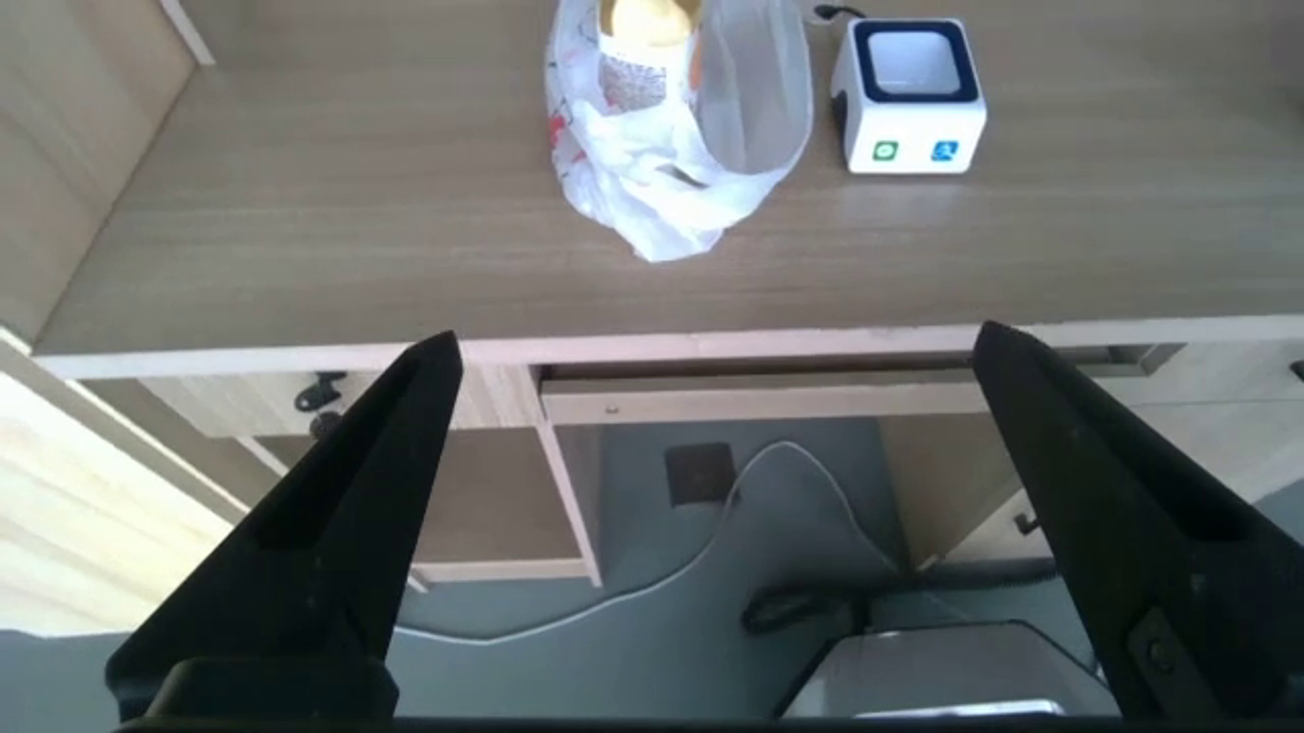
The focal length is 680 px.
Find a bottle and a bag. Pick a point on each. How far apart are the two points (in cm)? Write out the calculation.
Bottle: pixel (648, 70), depth ≈ 42.0 cm
Bag: pixel (667, 172), depth ≈ 38.9 cm
Difference in the image plane ≈ 7.4 cm
Depth difference = 42.0 - 38.9 = 3.1 cm
Straight-line distance = √(difference in the image plane² + depth difference²) = √(7.4² + 3.1²) = 8.0 cm
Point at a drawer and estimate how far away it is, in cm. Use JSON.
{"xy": [237, 406], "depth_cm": 52.0}
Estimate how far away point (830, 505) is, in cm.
110.3
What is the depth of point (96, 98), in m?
0.50
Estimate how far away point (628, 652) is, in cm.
99.9
